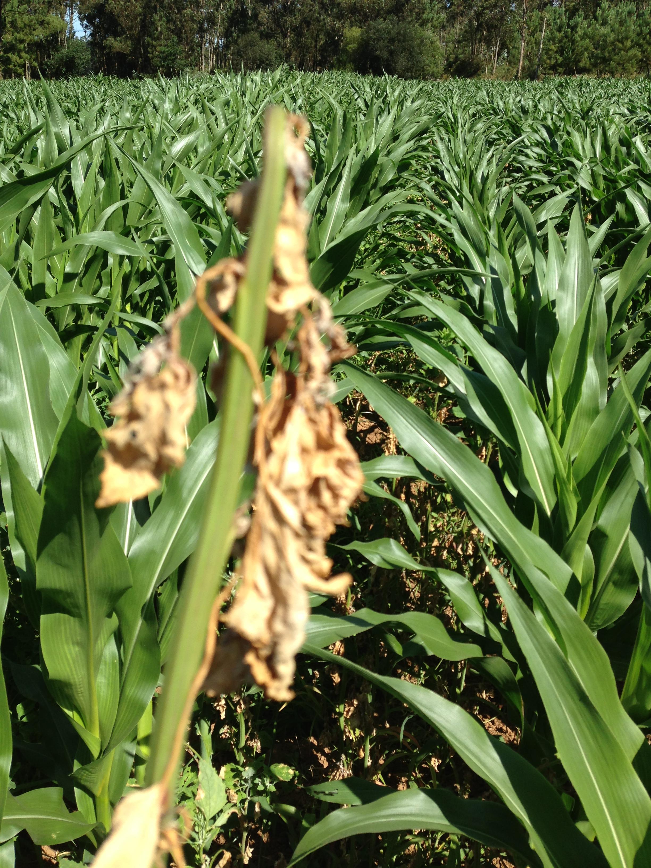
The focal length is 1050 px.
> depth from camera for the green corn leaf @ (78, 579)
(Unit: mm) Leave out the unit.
887
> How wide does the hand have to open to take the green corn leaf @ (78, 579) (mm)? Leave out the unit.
79
